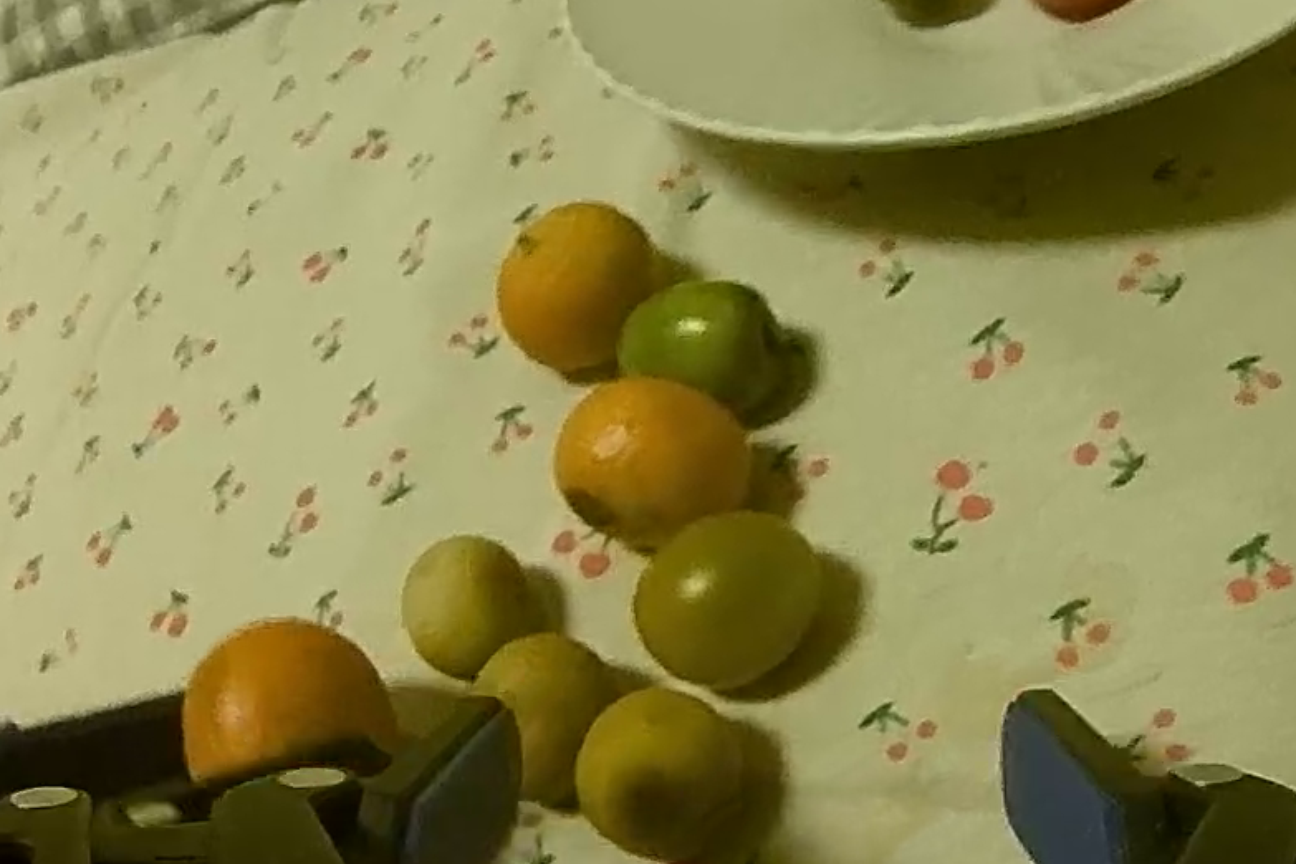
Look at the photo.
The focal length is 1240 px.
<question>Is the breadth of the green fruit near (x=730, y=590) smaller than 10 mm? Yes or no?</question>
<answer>No.</answer>
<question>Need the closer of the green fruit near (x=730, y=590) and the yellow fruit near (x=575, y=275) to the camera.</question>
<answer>green fruit</answer>
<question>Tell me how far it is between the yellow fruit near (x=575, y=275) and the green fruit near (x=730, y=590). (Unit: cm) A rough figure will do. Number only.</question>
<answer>8</answer>
